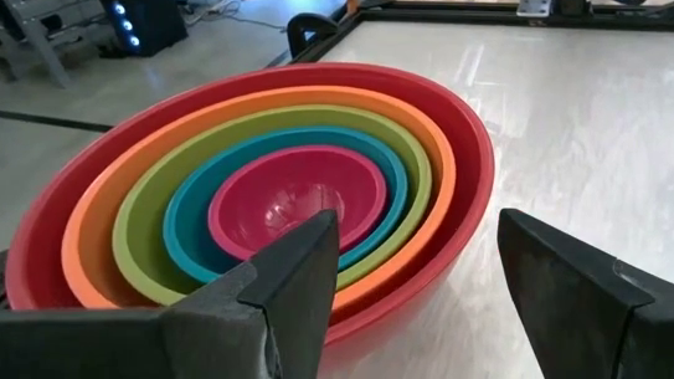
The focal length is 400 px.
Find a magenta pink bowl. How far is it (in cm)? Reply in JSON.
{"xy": [301, 180], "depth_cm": 29.4}
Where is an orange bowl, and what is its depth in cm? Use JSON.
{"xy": [99, 286], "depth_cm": 18.8}
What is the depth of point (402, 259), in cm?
17.5
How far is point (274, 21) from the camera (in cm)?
348.9
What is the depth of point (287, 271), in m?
0.070
